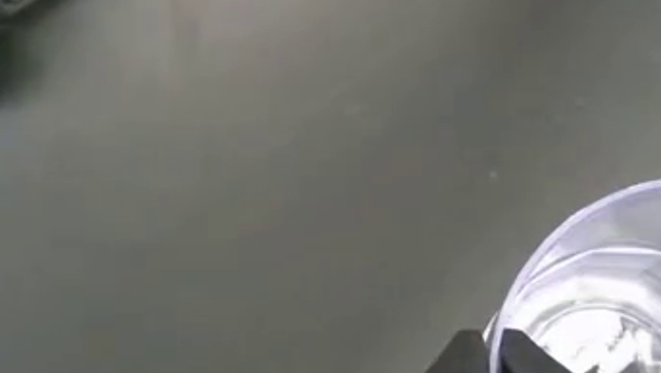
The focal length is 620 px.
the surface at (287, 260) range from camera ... 229 mm
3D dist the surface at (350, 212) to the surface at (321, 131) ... 36 mm
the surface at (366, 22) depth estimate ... 266 mm
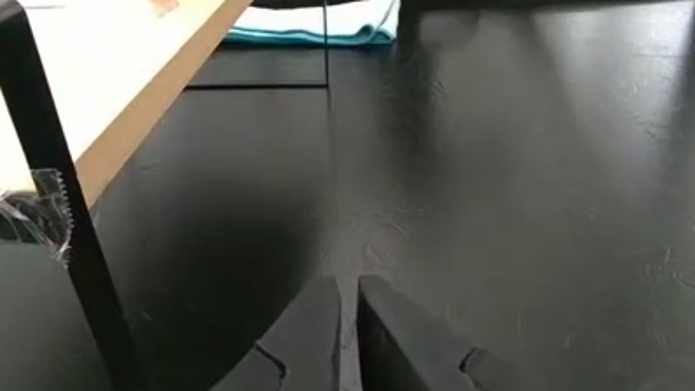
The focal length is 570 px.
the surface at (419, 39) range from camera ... 618 mm
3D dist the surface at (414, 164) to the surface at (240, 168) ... 125 mm
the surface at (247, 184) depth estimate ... 390 mm
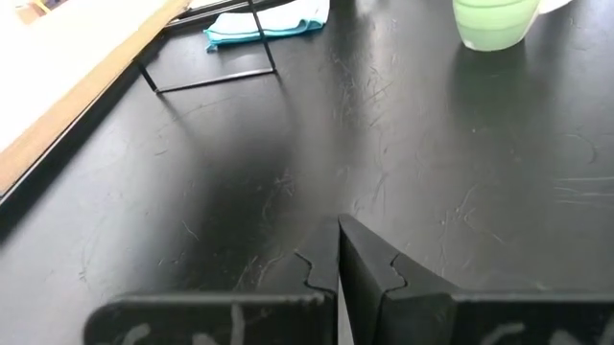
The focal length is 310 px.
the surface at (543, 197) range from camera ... 210 mm
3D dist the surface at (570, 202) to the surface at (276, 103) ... 296 mm
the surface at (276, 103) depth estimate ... 379 mm
